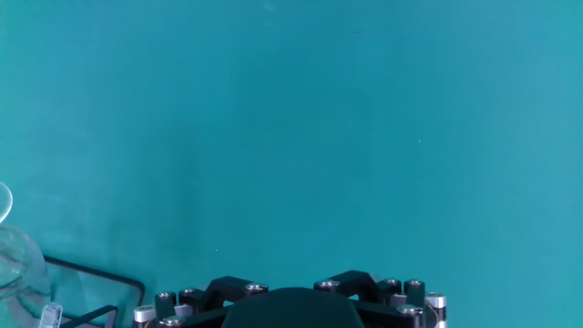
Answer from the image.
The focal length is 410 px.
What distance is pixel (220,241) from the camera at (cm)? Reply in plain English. In this image, the depth of pixel (220,241) is roughly 43.9 cm.
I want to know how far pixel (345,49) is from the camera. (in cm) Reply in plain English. From the lens, pixel (345,49) is about 44.0 cm away.
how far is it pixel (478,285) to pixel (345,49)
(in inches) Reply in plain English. Taking depth into account, pixel (478,285) and pixel (345,49) are 11.5 in apart.
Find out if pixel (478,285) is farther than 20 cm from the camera Yep.
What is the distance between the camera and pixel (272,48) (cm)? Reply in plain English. Pixel (272,48) sits 43.9 cm from the camera.
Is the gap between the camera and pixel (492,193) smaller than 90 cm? Yep.
